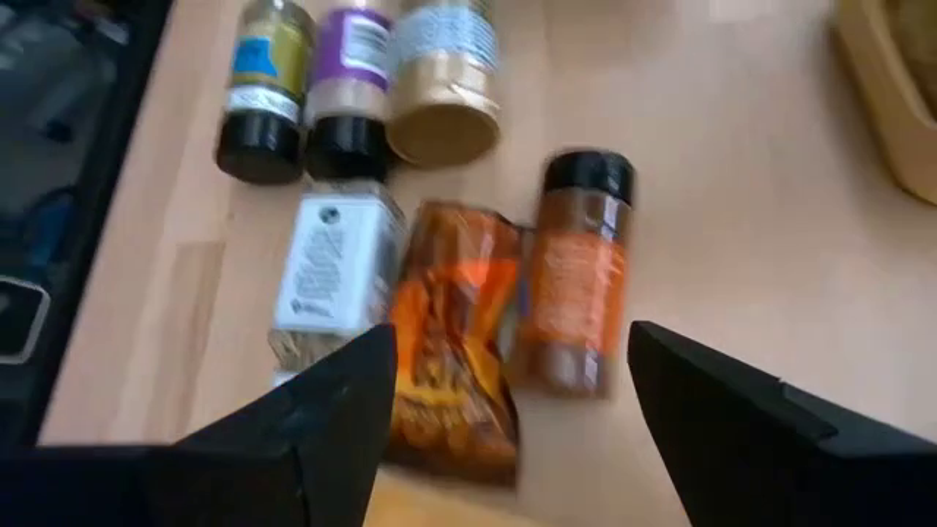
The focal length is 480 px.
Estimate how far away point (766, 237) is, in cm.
22.4
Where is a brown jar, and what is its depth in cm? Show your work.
Position in the image: (564, 359)
Edges: (558, 394), (599, 150)
Size in pixels = √((599 - 558)² + (394 - 150)²) = 247 px
True size ≈ 10.6 cm
Depth = focal length · true size / size in pixels = 480 · 10.6 / 247 = 20.6 cm
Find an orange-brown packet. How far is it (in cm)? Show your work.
Position in the image: (454, 423)
Edges: (451, 475), (460, 205)
Size in pixels = √((460 - 451)² + (475 - 205)²) = 270 px
True size ≈ 11.7 cm
Depth = focal length · true size / size in pixels = 480 · 11.7 / 270 = 20.8 cm
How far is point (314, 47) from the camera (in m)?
0.287
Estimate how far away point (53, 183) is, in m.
0.314
